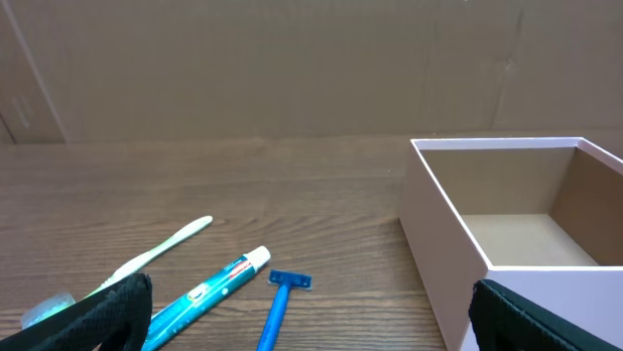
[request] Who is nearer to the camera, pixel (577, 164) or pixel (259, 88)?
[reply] Pixel (577, 164)
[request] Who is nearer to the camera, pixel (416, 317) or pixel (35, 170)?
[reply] Pixel (416, 317)
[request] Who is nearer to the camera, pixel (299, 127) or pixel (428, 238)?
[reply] Pixel (428, 238)
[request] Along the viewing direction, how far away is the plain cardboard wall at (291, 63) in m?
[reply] ~0.553 m
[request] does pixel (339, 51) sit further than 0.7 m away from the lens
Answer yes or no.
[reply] No
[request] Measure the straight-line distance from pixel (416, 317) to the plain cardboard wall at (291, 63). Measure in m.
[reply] ~0.433 m
